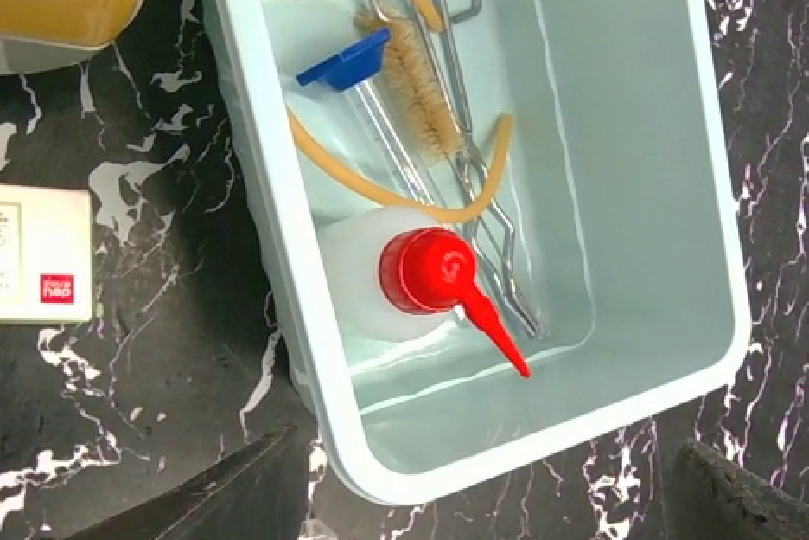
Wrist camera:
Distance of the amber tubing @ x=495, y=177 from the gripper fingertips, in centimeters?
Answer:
~29.4 cm
